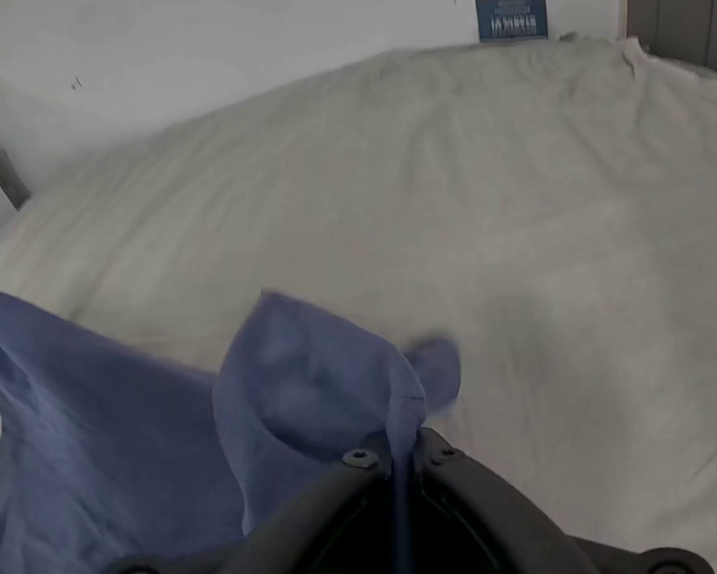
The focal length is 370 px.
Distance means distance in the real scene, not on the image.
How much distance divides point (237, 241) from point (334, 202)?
0.11m

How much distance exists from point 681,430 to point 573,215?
0.626 ft

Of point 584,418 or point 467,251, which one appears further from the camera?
point 467,251

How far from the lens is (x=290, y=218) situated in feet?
1.22

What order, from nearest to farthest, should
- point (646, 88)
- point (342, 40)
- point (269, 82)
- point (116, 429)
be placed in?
1. point (116, 429)
2. point (646, 88)
3. point (342, 40)
4. point (269, 82)

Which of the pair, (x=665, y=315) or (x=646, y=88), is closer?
(x=665, y=315)

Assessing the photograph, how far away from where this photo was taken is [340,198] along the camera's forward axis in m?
0.37

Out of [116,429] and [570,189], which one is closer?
[116,429]

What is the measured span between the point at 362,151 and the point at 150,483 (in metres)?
0.40

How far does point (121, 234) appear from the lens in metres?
0.48

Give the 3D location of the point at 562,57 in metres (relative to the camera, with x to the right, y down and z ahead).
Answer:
(0.370, -0.431, 0.523)

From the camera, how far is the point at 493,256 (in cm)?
26.7

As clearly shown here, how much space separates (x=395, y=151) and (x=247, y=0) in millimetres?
692

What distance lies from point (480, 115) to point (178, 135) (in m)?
0.70

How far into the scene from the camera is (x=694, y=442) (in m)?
0.14

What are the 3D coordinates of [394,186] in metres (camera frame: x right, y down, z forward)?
(0.035, -0.102, 0.360)

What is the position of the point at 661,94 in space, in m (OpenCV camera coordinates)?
(0.412, -0.270, 0.341)

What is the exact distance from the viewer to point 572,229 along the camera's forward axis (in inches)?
10.17

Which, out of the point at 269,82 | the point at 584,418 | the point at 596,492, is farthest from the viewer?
the point at 269,82

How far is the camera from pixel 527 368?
206mm

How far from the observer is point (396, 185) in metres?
0.36

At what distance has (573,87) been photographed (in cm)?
41.9

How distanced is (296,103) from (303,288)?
0.49 metres
